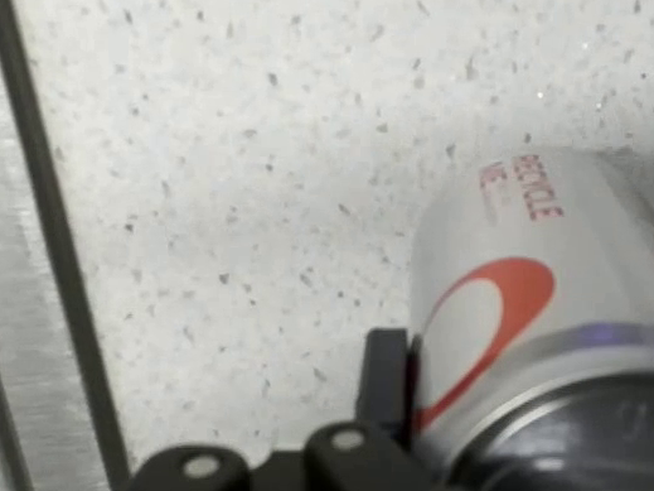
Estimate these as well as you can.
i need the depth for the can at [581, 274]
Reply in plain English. About 14.3 cm from the camera.
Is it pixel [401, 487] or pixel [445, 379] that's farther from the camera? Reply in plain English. That would be pixel [445, 379].
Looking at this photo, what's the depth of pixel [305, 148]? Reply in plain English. Maybe 23.0 cm.
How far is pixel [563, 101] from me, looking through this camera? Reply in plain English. Around 22.0 cm.
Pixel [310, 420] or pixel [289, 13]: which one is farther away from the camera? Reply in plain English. The more distant is pixel [310, 420].
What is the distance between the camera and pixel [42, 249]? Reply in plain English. It's roughly 24.4 cm from the lens.
